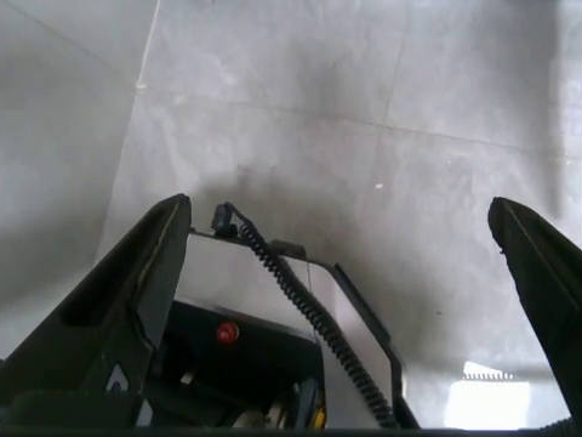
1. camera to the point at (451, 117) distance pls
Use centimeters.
70.6 centimeters
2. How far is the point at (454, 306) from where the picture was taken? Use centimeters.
67.5 centimeters
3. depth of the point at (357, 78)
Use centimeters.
76.8 centimeters
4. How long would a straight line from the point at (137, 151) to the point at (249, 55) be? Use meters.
0.324 meters
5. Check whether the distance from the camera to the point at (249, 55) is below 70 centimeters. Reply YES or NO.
NO
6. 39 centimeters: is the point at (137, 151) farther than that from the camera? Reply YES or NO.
YES
